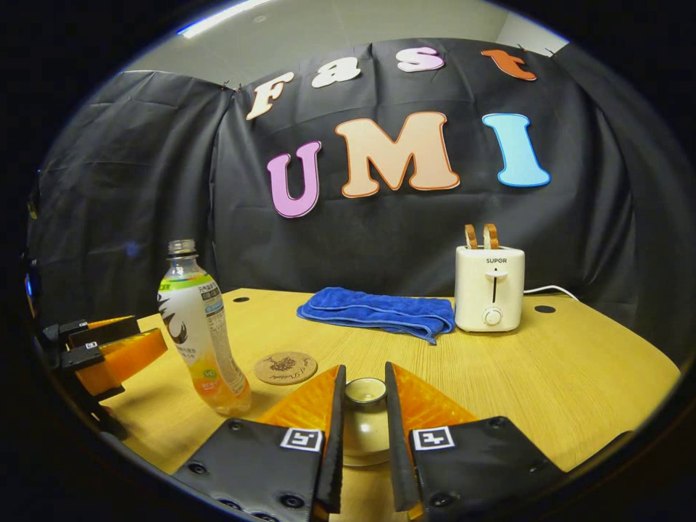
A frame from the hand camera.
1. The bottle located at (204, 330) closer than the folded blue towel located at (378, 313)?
Yes
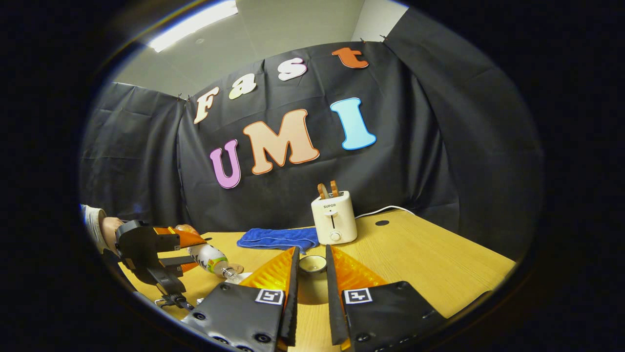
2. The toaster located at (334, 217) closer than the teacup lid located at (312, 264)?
No
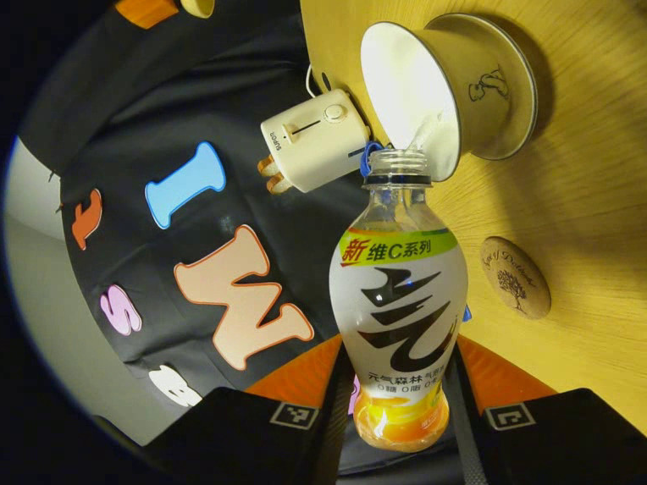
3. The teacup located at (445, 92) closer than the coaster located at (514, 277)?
Yes
